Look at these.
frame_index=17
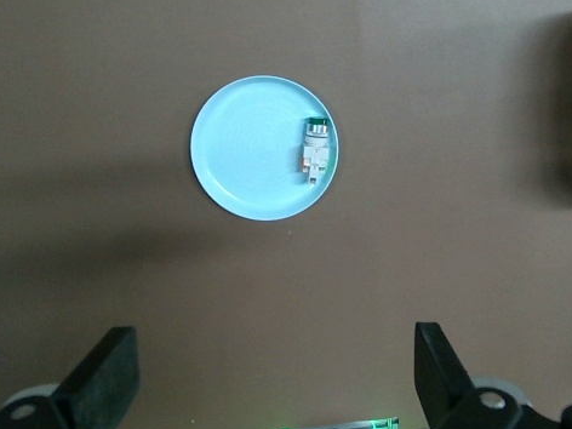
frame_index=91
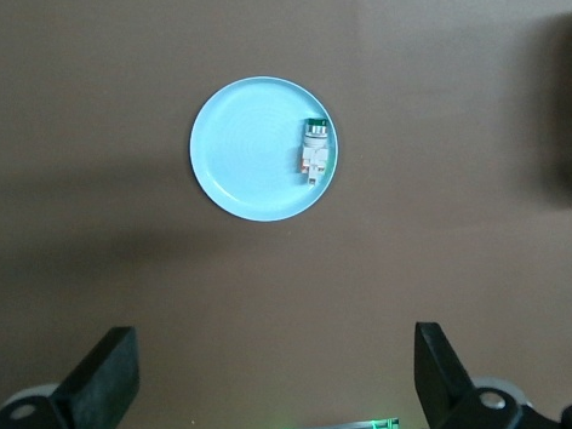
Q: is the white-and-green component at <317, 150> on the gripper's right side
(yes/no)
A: Yes.
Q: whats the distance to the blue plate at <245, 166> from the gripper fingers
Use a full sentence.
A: From the end effector fingertips to the blue plate at <245, 166> it is 0.446 meters.
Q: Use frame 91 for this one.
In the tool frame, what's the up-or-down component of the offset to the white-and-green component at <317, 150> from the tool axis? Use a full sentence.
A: The up/down offset of the white-and-green component at <317, 150> from the tool axis, in the end effector's frame, is 0.035 meters up.
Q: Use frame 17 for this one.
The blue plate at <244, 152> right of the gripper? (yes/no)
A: No.
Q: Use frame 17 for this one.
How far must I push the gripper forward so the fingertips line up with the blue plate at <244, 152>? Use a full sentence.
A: In the gripper's forward direction, the gap from the tips to the blue plate at <244, 152> measures 0.437 meters.
